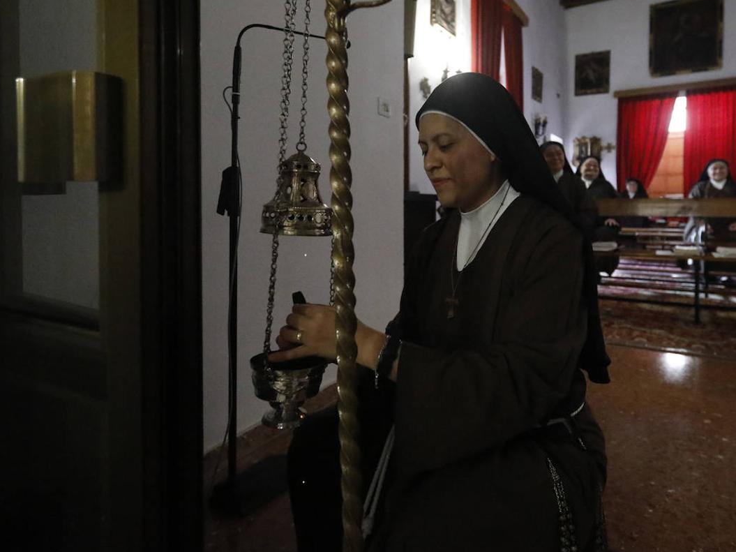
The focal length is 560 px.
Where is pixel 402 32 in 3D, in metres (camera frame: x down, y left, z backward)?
(-1.47, -0.21, -3.36)

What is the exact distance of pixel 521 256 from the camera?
1.09 metres

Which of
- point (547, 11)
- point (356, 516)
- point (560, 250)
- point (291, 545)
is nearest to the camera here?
point (356, 516)

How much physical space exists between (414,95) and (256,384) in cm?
410

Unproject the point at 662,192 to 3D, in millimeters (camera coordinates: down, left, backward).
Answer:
(-1694, -6010, -11198)

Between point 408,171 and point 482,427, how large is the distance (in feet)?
12.8

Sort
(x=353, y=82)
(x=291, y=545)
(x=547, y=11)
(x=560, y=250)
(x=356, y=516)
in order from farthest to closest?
(x=547, y=11) → (x=353, y=82) → (x=291, y=545) → (x=560, y=250) → (x=356, y=516)

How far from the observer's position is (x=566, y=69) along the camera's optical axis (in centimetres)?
1095

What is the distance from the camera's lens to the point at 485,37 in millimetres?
6544

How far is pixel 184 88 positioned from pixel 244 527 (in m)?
1.42

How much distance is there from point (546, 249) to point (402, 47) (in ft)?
8.73

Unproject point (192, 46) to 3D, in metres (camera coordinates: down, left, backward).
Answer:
(-0.29, 0.22, -0.72)

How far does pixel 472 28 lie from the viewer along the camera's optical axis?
20.3ft

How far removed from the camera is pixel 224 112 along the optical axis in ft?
7.15

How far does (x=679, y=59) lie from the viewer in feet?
33.5

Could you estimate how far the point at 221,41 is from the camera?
215 cm

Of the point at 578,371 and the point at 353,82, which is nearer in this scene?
the point at 578,371

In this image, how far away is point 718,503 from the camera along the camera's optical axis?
179 centimetres

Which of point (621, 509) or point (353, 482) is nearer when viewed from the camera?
point (353, 482)

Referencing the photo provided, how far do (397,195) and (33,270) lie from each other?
8.52 feet

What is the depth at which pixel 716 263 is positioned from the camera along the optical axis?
231 inches

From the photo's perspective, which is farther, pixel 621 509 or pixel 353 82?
pixel 353 82

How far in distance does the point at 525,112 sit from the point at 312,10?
6401 mm
